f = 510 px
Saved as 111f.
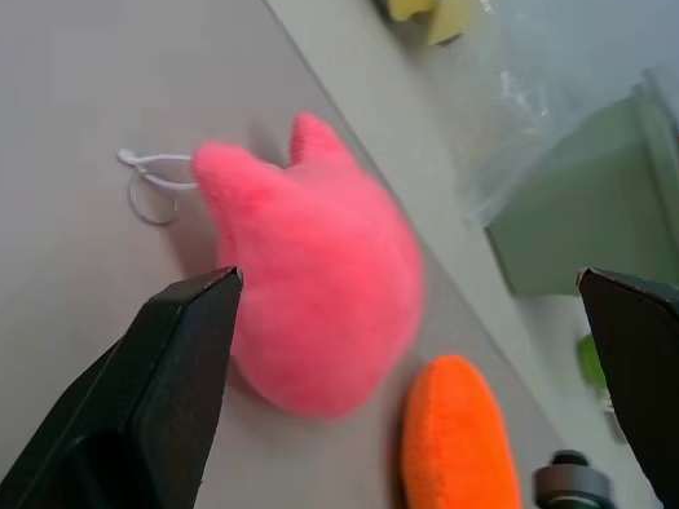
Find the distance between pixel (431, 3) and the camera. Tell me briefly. Approximately 34.1 cm.
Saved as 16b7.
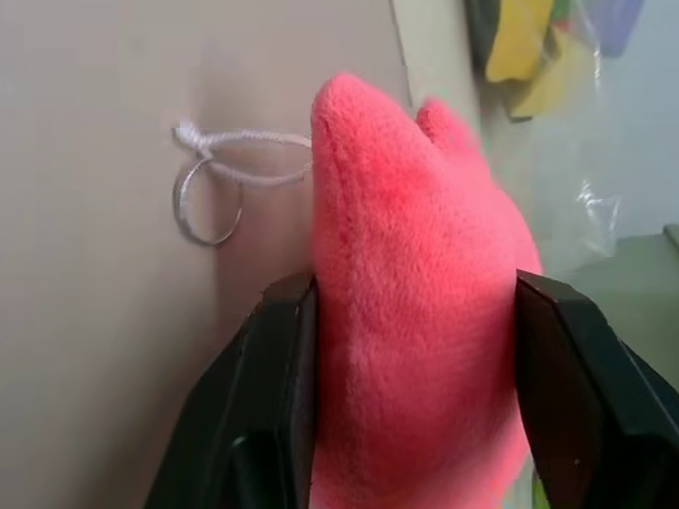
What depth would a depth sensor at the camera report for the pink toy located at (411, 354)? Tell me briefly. Its depth is about 8.0 cm.
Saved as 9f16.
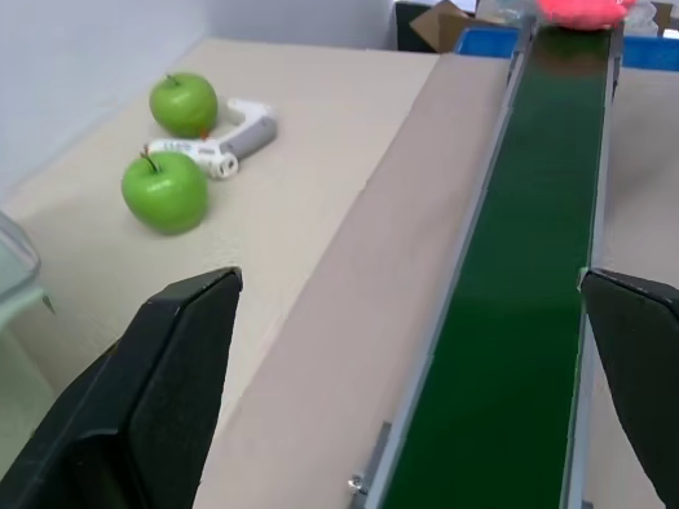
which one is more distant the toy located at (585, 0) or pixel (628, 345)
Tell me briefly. The toy located at (585, 0), by depth.
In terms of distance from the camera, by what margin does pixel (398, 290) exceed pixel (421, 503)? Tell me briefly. Around 16.9 cm, I think.
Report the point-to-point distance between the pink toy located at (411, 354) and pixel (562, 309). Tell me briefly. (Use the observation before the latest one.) 2.4 cm
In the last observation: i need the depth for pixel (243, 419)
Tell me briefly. Pixel (243, 419) sits about 34.0 cm away.
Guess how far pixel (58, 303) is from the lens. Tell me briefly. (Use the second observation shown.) The camera is 7.6 cm from pixel (58, 303).
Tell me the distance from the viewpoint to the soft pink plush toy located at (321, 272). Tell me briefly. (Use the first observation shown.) It's about 14.7 cm away.
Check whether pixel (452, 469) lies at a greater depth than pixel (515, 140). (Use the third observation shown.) nope
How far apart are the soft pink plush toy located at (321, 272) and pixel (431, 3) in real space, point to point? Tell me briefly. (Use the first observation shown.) Around 27.1 cm, point to point.
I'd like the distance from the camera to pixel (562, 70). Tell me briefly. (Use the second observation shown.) The depth is 30.0 cm.
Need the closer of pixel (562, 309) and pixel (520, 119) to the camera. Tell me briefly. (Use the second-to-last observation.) Pixel (562, 309), it seems.
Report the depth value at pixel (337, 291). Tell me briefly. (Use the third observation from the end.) The camera is 15.0 cm from pixel (337, 291).
